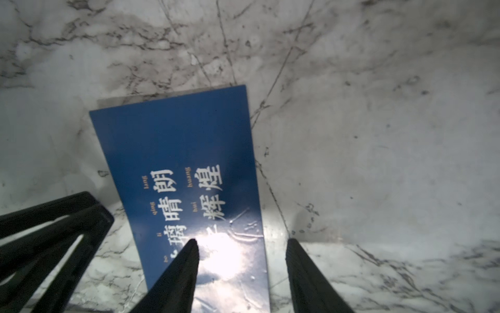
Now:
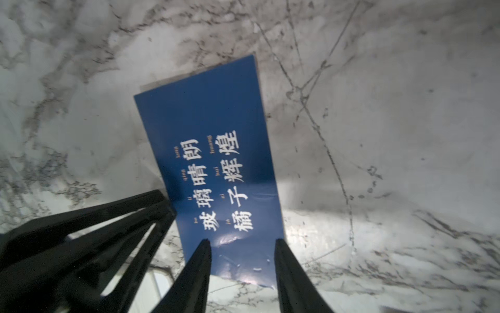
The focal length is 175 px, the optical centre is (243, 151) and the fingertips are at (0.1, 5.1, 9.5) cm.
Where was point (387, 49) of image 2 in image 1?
[318, 96]
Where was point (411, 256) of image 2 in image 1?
[344, 284]
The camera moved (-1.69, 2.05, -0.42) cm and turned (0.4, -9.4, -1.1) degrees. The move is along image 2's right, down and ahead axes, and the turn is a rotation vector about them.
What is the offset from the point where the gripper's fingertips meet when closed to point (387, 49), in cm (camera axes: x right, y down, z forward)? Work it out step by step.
Match in image 1: (318, 96)
Lens distortion: small
With the camera's turn undone = (318, 96) rotated by (-0.4, 9.4, 1.1) degrees = (356, 94)
Disparity in y = 94 − 49 = 45 px
Pixels from centre = 94 − 151 = -57 px
Depth = (focal length × move down − pixels from centre × move ahead) ÷ disparity = (175 × 2.05 − (-57) × (-0.42)) ÷ 45 = (358.75 − 23.94) ÷ 45 = 334.81 ÷ 45 = 7.4 cm
Right of the camera ≈ 6.2 cm
Down from the camera ≈ -4.1 cm
Offset = (right, down, depth) − fingertips = (6.2, -4.1, 7.4) − (0.1, 5.1, 9.5) = (6.1, -9.2, -2.1) cm
Would the fingertips close on that exact spot? no
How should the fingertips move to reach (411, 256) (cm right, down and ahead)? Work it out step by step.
Match in image 1: (344, 284)
Lens distortion: small
With the camera's turn undone = (344, 284) rotated by (-0.4, 9.4, 1.1) degrees = (384, 305)
Disparity in y = 305 − 256 = 49 px
Pixels from centre = 305 − 151 = 154 px
Depth = (focal length × move down − pixels from centre × move ahead) ÷ disparity = (175 × 2.05 − 154 × (-0.42)) ÷ 49 = (358.75 − (-64.68)) ÷ 49 = 423.43 ÷ 49 = 8.6 cm
Right of the camera ≈ 8.3 cm
Down from the camera ≈ 4.8 cm
Offset = (right, down, depth) − fingertips = (8.3, 4.8, 8.6) − (0.1, 5.1, 9.5) = (8.2, -0.3, -0.9) cm
Would the fingertips close on that exact spot? no
